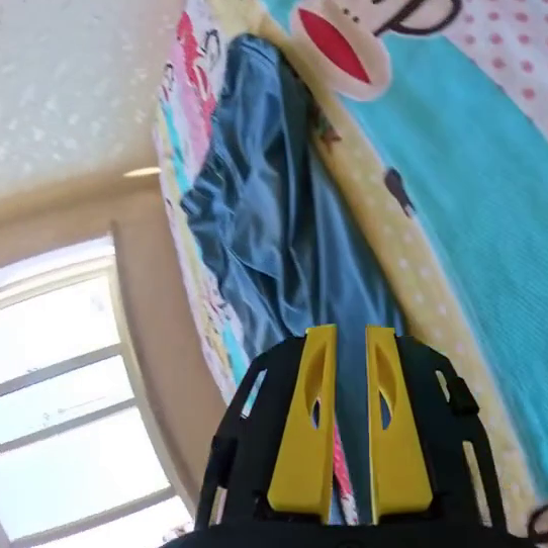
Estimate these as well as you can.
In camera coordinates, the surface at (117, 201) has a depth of 1653 millimetres.
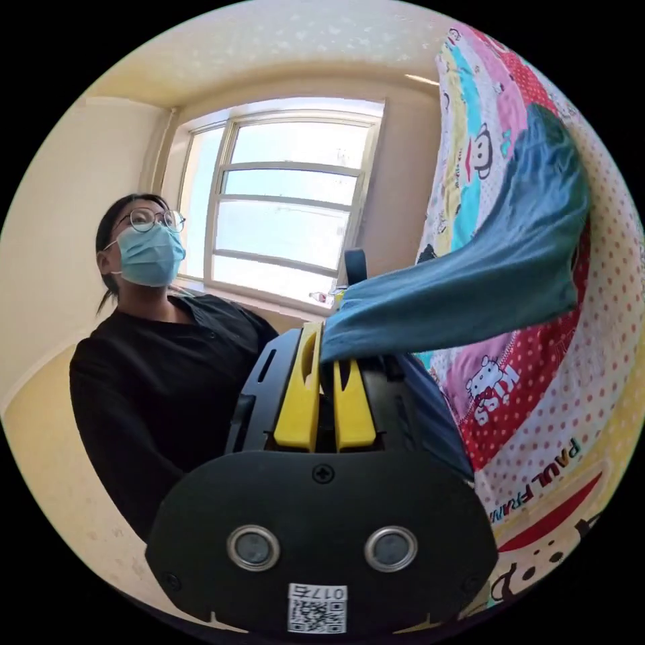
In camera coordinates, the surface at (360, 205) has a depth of 1097 millimetres.
